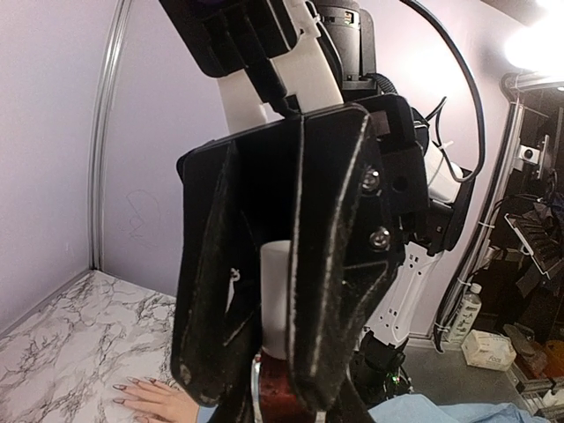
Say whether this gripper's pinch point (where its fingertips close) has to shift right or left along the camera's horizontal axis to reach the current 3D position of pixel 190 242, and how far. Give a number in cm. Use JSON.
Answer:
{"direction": "left", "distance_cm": 2.4}

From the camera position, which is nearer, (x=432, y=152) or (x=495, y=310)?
(x=432, y=152)

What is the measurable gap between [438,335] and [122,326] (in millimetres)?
815

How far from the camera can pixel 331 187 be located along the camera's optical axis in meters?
0.066

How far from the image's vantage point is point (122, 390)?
1.246ft

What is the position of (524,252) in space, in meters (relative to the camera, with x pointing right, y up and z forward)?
(0.694, -0.103, 0.677)

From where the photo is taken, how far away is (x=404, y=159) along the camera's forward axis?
4.21 inches

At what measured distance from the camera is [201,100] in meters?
0.632

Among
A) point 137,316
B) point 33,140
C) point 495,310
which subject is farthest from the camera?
point 495,310

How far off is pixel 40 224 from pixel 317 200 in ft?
2.399

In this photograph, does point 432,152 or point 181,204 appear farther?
point 181,204

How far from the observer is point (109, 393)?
15.14 inches

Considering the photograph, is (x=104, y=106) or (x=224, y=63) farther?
(x=104, y=106)

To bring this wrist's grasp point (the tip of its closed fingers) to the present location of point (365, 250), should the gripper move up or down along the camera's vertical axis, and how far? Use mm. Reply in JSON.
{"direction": "up", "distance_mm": 44}

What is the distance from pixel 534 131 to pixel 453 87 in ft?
0.850

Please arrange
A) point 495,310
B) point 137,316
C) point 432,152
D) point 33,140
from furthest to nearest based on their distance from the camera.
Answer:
point 495,310, point 137,316, point 33,140, point 432,152

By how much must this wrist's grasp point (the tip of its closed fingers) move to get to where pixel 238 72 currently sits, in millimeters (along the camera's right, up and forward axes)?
(-20, 108, 10)

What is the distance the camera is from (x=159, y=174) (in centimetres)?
68.7

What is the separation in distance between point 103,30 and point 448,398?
120.1cm

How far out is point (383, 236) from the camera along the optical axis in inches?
3.13

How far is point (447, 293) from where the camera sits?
725 mm

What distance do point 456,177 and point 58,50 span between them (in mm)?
780

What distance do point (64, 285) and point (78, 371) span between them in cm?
30.2

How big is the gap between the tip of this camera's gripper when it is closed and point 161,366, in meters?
0.518

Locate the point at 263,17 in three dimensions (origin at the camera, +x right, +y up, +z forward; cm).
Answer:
(-0.7, 6.1, 7.6)

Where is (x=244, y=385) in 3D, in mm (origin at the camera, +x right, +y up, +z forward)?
(-11, -45, 70)

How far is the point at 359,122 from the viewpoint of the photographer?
0.259ft
